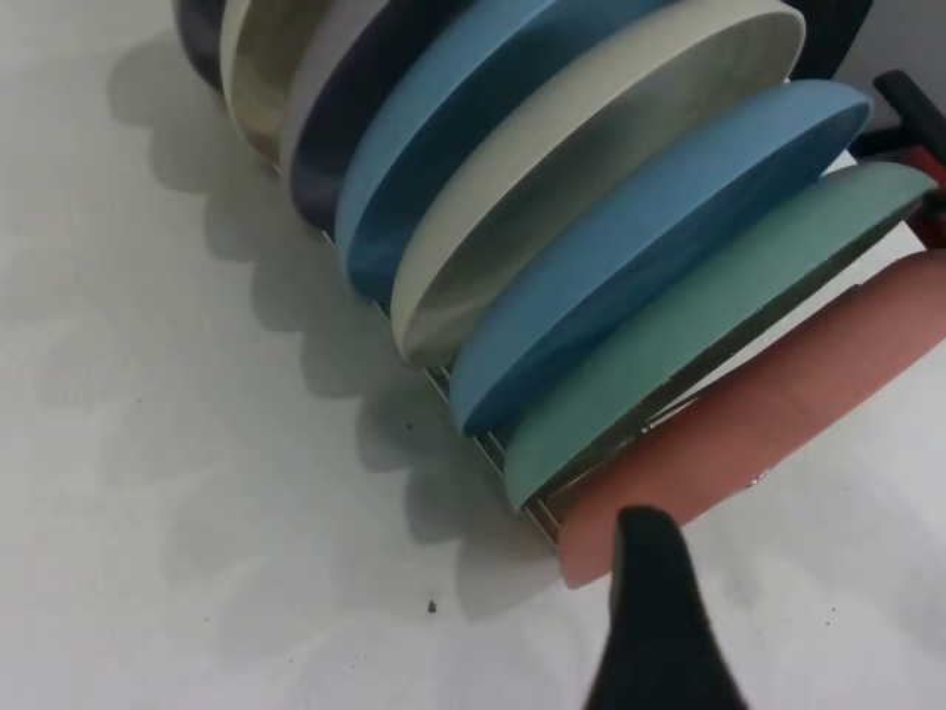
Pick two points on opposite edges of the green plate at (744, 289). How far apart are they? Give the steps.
Actual size ≈ 16.6 cm
Edges: (506, 478), (898, 165)
Apparent size = √((898 - 506)² + (478 - 165)²) = 502 px
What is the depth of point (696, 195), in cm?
25.5
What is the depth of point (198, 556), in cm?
33.5
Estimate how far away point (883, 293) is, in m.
0.29
